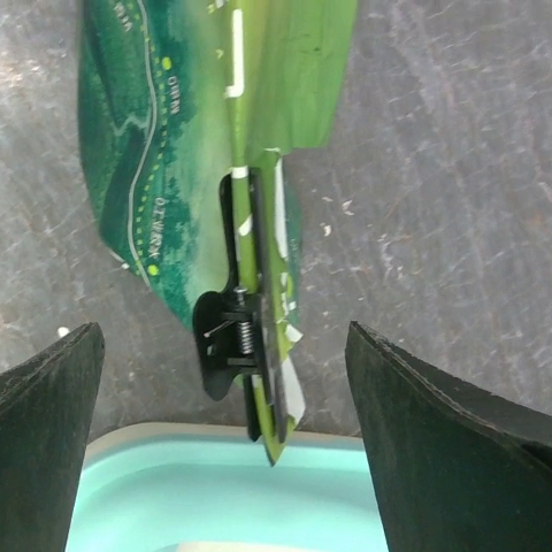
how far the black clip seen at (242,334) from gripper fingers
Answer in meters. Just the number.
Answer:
0.008
